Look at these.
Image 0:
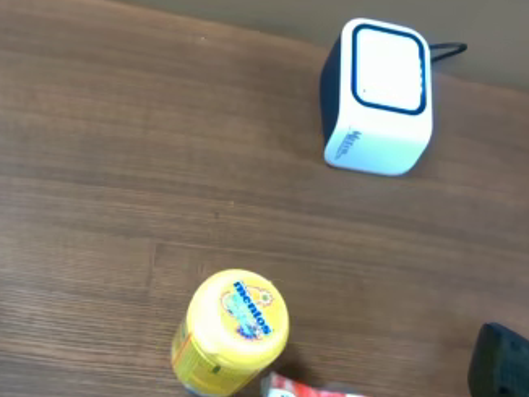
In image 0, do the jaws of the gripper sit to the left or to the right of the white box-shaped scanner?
left
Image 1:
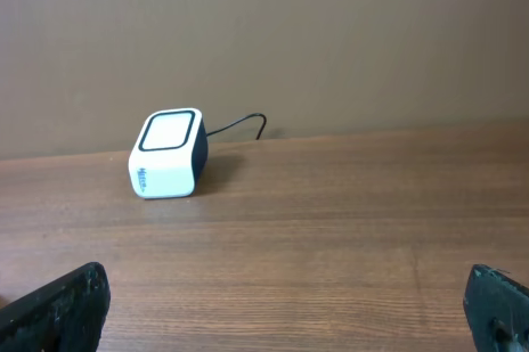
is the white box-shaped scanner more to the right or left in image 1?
left
